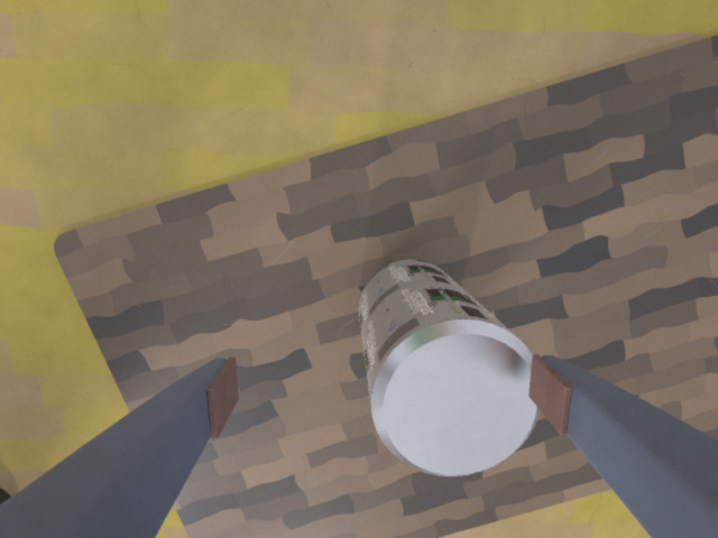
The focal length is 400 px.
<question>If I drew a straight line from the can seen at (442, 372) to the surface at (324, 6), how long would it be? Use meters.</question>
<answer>About 0.212 m</answer>
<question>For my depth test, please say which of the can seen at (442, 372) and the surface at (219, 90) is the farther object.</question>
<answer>The surface at (219, 90)</answer>
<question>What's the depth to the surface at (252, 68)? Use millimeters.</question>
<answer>About 235 mm</answer>
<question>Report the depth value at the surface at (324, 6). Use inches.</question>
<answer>About 9.1 in</answer>
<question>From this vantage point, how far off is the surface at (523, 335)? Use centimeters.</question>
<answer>About 27.6 cm</answer>
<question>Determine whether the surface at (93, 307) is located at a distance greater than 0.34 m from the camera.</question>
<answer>Nope</answer>
